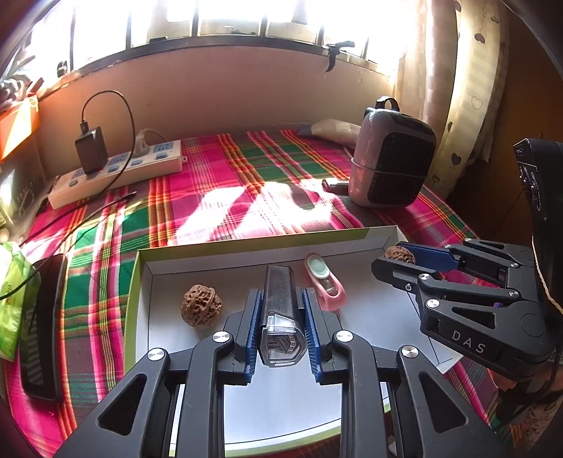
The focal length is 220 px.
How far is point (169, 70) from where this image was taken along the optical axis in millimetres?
280

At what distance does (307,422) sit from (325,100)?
1.915 ft

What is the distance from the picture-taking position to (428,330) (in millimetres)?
82

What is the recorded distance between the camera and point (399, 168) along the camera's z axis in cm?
22.5

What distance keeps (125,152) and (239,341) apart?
474mm

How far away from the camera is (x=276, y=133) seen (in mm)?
433

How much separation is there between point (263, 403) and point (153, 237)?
7.31 inches

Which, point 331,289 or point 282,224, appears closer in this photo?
point 331,289

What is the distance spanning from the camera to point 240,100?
38.7 cm

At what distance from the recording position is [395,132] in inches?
7.62

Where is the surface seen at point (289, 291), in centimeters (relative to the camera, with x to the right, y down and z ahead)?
(0.4, 2.7, 10.9)

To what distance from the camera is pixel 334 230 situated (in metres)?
0.184

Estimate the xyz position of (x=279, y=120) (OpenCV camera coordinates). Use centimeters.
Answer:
(-0.5, -27.6, 44.9)

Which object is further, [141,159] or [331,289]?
[141,159]

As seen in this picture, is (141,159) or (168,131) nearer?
(141,159)

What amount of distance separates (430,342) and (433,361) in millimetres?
20

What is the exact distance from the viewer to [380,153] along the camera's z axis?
0.688 ft

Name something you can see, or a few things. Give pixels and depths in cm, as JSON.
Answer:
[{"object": "white tray", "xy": [383, 242], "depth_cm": 21.7}, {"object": "black bike light", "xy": [278, 307], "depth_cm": 9.7}, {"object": "walnut", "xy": [202, 305], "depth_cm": 13.5}]
